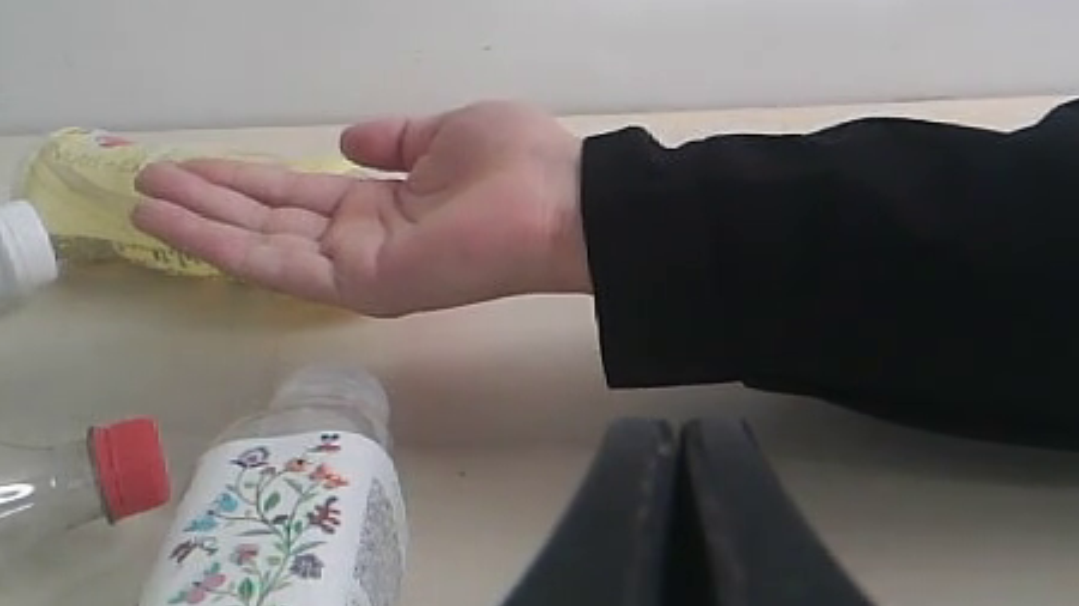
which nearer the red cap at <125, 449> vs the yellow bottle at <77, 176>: red cap
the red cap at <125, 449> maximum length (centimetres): 3
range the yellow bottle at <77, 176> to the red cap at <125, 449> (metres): 0.20
